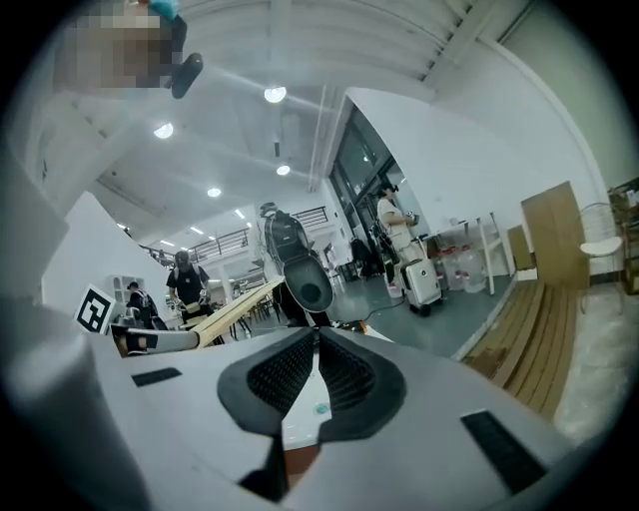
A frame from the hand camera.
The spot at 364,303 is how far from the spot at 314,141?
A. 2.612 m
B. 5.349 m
B
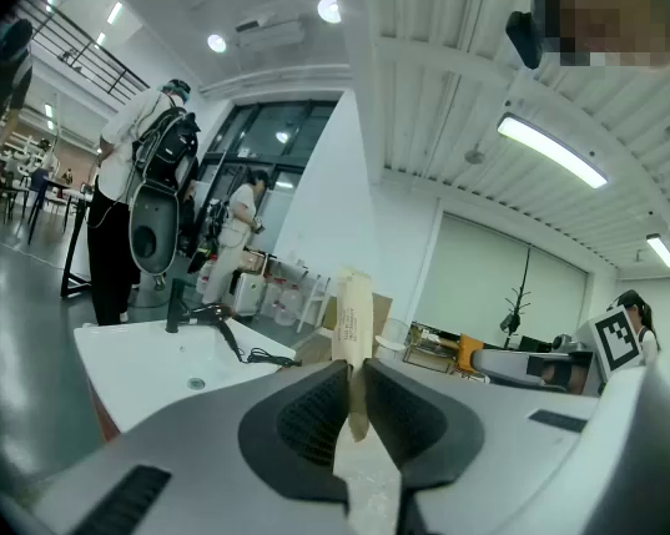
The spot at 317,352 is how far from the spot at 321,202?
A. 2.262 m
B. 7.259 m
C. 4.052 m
A
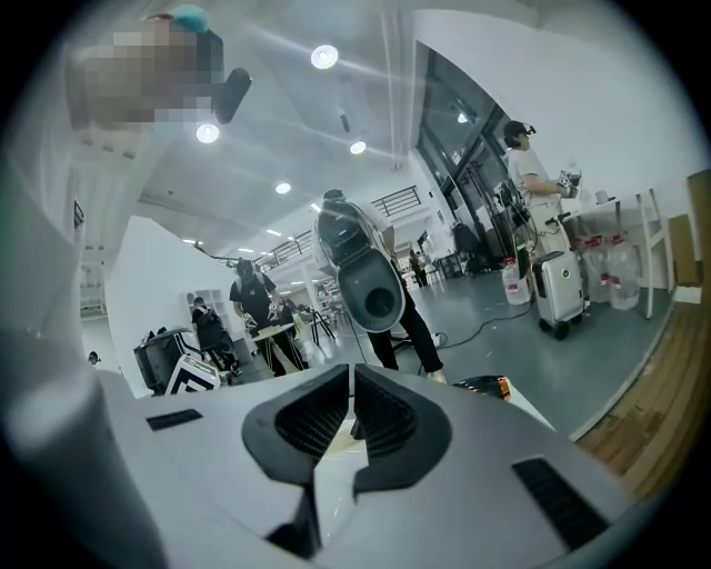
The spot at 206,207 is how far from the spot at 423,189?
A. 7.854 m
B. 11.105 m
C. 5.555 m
A
